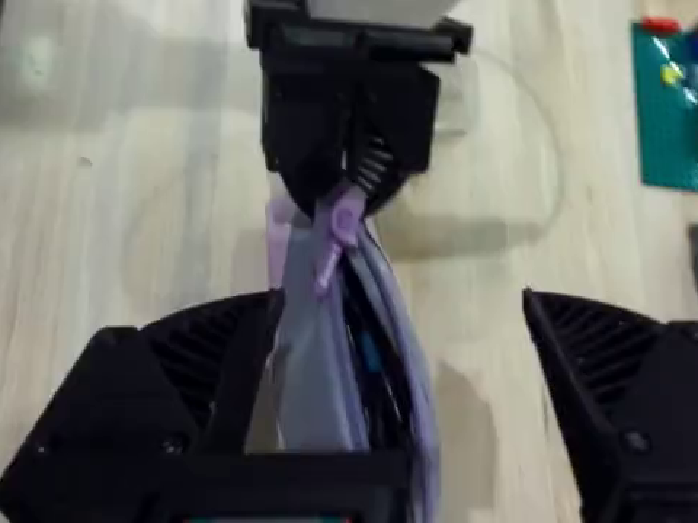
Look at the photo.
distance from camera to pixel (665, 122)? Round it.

0.43 m.

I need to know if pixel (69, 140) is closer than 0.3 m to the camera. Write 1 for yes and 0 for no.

0

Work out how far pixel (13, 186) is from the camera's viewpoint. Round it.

0.36 m.

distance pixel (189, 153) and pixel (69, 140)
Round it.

0.08 m.

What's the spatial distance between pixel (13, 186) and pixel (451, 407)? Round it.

0.32 m.

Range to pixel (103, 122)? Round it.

0.38 m.

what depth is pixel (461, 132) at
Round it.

0.41 m.

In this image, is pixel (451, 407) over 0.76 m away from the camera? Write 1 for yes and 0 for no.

0

